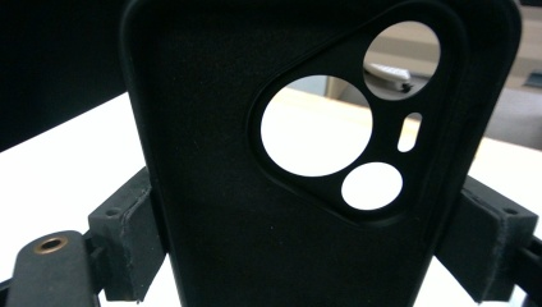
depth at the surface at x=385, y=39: 128 centimetres
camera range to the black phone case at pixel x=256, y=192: 7 centimetres
